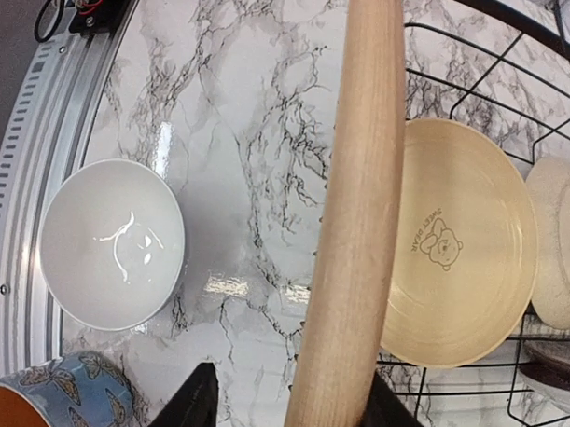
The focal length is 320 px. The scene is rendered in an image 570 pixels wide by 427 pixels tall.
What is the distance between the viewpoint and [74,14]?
0.963 feet

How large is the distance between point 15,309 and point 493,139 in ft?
1.76

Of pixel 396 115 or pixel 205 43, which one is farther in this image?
pixel 205 43

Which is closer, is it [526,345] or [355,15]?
[355,15]

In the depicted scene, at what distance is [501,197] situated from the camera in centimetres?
24.9

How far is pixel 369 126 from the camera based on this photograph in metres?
0.07

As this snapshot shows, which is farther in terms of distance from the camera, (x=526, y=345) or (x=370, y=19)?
(x=526, y=345)

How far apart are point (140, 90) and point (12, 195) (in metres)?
0.18

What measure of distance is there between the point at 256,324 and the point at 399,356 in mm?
117

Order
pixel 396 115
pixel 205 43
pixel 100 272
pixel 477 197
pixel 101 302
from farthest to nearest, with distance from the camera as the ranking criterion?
pixel 205 43 → pixel 477 197 → pixel 100 272 → pixel 101 302 → pixel 396 115

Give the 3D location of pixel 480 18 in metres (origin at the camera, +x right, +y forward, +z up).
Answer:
(0.281, 0.341, 0.277)

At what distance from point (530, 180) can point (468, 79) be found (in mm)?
140

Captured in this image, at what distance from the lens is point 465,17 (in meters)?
0.34

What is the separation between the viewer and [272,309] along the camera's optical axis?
10.04 inches

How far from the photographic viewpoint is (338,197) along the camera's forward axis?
2.77 inches

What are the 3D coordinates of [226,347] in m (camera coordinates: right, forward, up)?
(-0.048, 0.246, -0.110)

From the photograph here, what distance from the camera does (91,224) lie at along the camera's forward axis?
0.23m

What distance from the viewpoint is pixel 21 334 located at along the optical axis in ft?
0.75

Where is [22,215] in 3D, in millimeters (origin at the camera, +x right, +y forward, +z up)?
(-264, 249, -2)

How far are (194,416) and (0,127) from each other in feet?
1.30

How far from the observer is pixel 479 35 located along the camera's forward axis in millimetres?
332

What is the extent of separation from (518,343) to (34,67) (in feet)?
2.09

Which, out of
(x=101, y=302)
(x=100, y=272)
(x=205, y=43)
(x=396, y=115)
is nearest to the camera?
(x=396, y=115)
